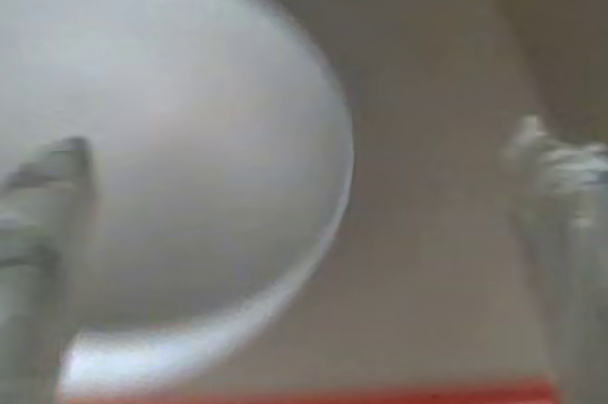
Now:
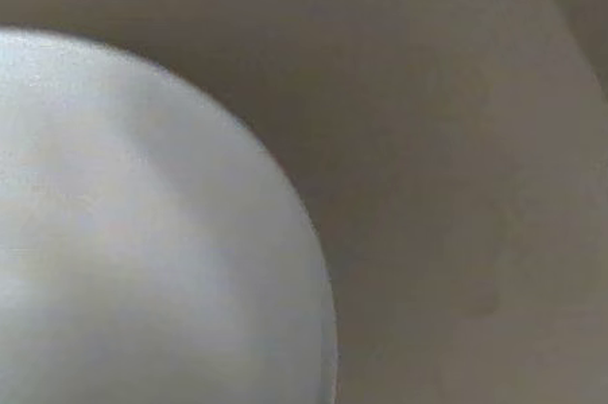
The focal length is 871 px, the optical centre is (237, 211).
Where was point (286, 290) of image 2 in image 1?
[313, 135]
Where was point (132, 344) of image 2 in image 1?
[193, 181]
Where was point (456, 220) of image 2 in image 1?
[416, 136]
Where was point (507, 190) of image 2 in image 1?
[454, 120]
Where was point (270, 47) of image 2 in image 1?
[282, 4]
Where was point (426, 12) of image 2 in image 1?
out of view
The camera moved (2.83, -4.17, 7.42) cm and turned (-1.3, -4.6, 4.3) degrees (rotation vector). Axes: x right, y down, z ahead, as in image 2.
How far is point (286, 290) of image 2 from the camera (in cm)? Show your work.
Same point in image 1: (313, 135)
Lens distortion: small
With the camera's turn undone = (313, 135) rotated by (1.3, 4.6, -4.3) degrees = (378, 106)
Parallax in y = 106 - 290 = -184 px
Pixels from centre = 106 - 211 = -105 px
Depth = (focal length * move down - pixels from centre * move ahead) / parallax = (871 * (-4.17) - (-105) * 7.42) / (-184) = (-3632.07 - (-779.1)) / (-184) = -2852.97 / (-184) = 15.5 cm
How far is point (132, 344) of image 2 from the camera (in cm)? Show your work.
Same point in image 1: (193, 181)
Lens distortion: small
With the camera's turn undone = (193, 181) rotated by (1.3, 4.6, -4.3) degrees = (260, 162)
Parallax in y = 162 - 344 = -182 px
Pixels from centre = 162 - 211 = -49 px
Depth = (focal length * move down - pixels from centre * move ahead) / parallax = (871 * (-4.17) - (-49) * 7.42) / (-182) = (-3632.07 - (-363.58)) / (-182) = -3268.49 / (-182) = 18.0 cm
